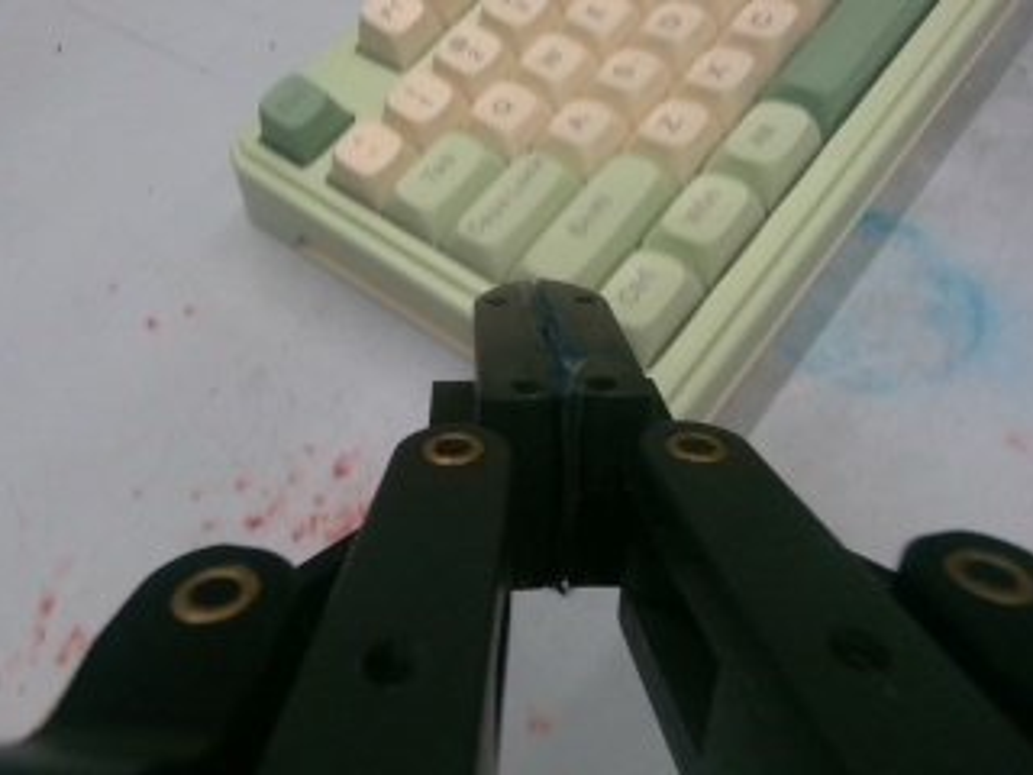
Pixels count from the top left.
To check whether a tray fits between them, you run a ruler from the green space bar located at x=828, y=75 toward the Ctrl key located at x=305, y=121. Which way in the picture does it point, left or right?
left
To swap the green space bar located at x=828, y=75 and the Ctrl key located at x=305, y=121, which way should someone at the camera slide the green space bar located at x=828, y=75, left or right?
left
